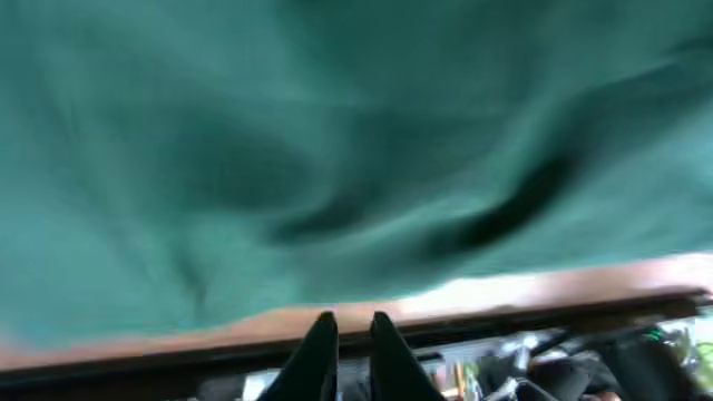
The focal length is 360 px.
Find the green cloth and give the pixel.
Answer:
(333, 145)

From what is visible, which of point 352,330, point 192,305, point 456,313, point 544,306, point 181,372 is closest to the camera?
point 192,305

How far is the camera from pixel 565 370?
13.73 inches

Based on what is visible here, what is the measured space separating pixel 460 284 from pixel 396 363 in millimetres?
169

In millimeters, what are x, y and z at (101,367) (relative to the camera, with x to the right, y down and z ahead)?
(-135, 87, 188)

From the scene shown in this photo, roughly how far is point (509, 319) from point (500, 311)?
0.018 metres

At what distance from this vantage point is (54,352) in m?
0.173

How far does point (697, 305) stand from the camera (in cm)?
38.9

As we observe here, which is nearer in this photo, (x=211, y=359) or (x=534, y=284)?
(x=211, y=359)

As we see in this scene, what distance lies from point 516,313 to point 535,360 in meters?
0.072

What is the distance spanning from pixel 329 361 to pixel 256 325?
0.143 m

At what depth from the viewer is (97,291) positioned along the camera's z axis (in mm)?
145

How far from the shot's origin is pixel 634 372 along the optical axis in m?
0.329

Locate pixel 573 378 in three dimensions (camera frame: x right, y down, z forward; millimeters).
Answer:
(211, 172, 349)

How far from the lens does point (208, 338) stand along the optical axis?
0.656 feet

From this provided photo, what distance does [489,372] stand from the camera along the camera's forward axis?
32.2 cm

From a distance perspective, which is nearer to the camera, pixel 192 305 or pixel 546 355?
pixel 192 305

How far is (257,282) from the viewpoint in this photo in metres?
0.168
